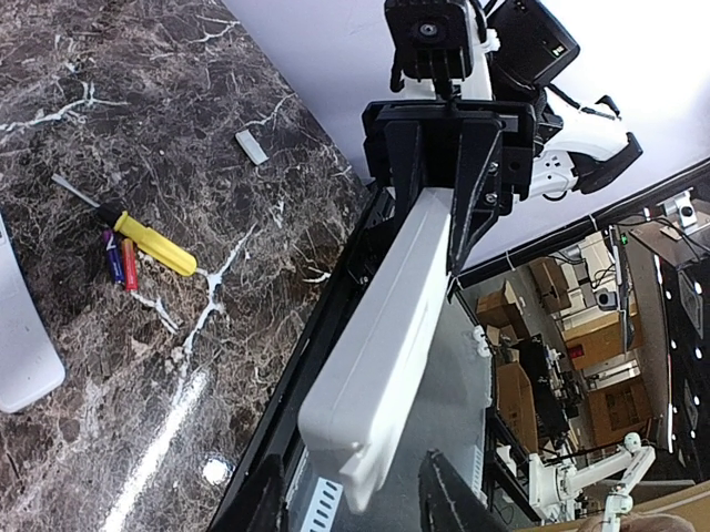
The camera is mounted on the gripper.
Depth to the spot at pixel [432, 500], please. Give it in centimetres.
Approximately 7.8 centimetres.
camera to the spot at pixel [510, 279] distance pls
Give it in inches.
Approximately 146.7 inches.
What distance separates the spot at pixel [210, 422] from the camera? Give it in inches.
Approximately 11.0 inches.
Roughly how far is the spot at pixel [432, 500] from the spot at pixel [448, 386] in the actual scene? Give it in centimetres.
Approximately 61.6 centimetres.
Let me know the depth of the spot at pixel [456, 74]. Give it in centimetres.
Approximately 15.9 centimetres.
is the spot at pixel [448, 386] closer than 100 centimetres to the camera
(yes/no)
Yes.
